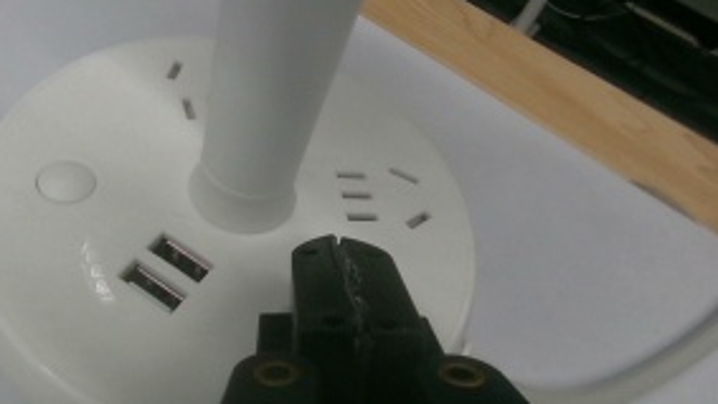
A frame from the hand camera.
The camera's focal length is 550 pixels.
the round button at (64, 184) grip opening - 1.2 centimeters
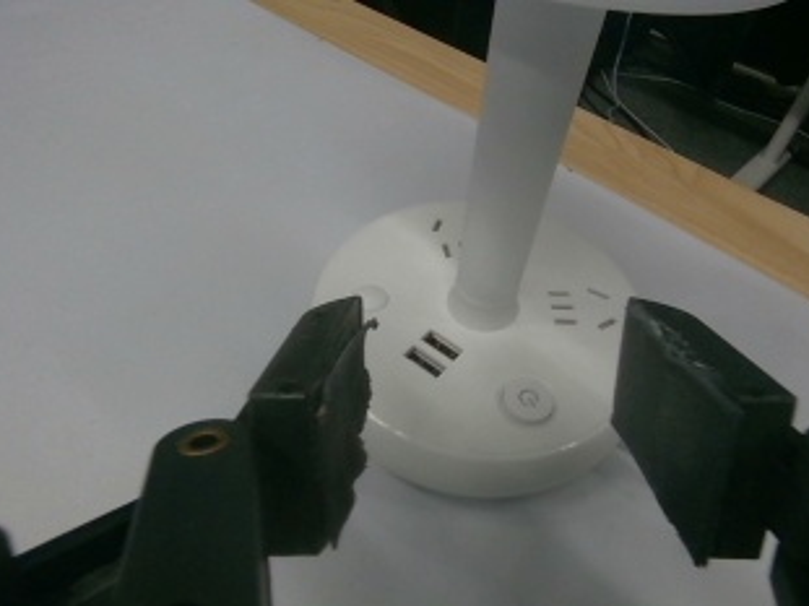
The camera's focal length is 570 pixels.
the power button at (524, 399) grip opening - 1.5 centimeters
